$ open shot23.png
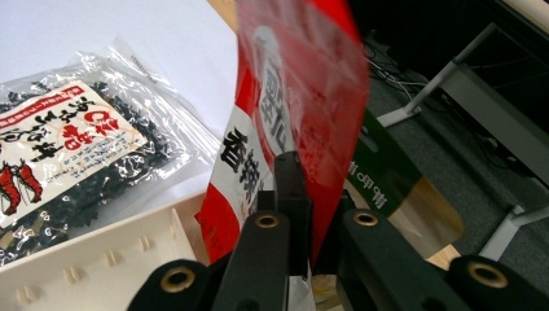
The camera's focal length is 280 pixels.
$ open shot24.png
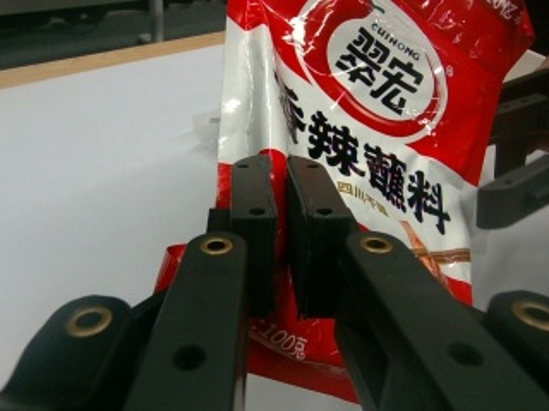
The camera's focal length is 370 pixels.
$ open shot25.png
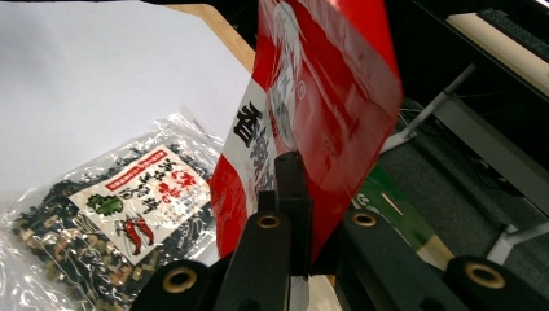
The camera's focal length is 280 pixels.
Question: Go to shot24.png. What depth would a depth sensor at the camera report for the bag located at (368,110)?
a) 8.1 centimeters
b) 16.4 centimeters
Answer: b)

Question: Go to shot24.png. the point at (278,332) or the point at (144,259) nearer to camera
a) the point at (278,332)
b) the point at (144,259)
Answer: a)

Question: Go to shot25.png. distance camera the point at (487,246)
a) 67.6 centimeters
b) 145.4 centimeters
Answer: b)

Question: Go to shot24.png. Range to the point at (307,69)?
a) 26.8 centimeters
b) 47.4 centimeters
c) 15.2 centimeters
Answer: c)

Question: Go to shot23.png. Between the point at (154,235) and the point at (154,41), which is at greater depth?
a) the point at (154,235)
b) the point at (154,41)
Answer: b)

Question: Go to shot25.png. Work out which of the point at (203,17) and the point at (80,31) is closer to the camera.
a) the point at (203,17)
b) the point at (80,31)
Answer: b)

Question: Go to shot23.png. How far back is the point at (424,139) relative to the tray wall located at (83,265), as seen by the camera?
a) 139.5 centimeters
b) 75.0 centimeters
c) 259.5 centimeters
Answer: a)

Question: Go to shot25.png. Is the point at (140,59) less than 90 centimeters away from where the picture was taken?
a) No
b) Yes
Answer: b)

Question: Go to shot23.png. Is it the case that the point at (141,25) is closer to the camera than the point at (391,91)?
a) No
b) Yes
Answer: b)

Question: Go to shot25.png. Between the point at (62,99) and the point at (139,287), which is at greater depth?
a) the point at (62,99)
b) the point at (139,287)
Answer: a)

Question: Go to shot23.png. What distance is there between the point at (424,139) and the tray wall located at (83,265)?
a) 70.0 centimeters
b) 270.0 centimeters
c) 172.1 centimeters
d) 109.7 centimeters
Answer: c)

